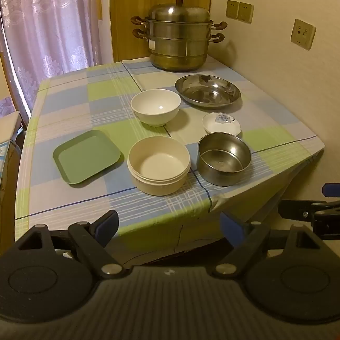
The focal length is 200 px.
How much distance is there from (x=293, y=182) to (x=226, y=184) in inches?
19.30

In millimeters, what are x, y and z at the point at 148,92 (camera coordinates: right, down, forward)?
(-58, -211, 496)

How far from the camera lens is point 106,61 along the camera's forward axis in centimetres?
142.3

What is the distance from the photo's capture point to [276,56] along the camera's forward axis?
0.555 m

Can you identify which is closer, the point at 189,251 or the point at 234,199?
the point at 234,199

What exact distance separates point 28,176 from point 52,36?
1.502 m

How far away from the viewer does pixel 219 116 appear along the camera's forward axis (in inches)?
20.00

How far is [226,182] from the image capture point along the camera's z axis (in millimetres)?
365

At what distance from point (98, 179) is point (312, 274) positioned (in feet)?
1.243

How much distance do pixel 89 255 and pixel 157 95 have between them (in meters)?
0.492

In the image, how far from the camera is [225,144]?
42.1cm

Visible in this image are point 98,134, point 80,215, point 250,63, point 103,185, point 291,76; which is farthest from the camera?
point 250,63

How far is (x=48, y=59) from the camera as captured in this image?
124.5cm

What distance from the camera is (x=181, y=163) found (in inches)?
15.52

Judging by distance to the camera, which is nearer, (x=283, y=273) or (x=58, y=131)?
(x=283, y=273)

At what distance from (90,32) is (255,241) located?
70.45 inches

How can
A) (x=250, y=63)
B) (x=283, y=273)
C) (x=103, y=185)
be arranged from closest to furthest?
(x=283, y=273) < (x=103, y=185) < (x=250, y=63)

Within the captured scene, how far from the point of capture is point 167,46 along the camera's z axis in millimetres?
632

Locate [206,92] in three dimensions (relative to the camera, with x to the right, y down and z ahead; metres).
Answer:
(0.121, -0.259, 0.606)

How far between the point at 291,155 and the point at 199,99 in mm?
320

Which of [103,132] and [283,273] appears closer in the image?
[283,273]

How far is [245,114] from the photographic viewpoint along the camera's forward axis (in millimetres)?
549

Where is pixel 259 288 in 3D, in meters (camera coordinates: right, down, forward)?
(0.028, 0.037, 0.048)
